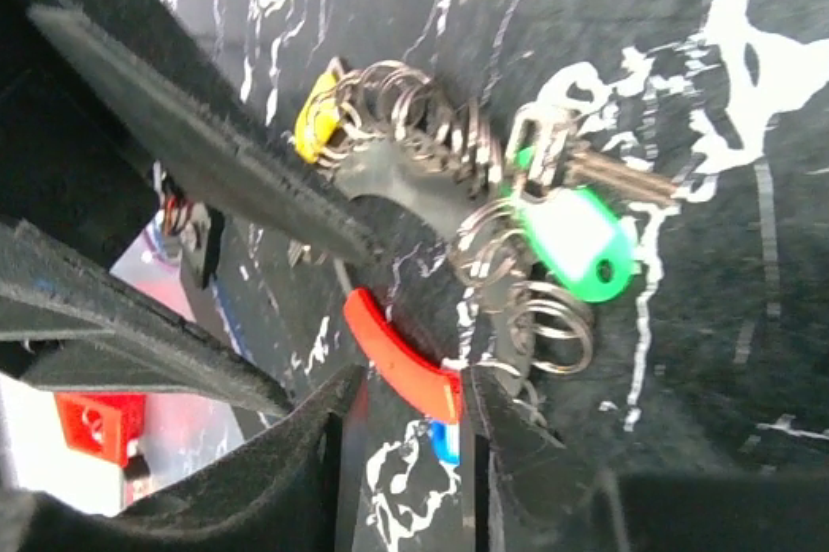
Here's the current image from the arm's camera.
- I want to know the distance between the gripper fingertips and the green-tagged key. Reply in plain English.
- I estimate 58 mm.
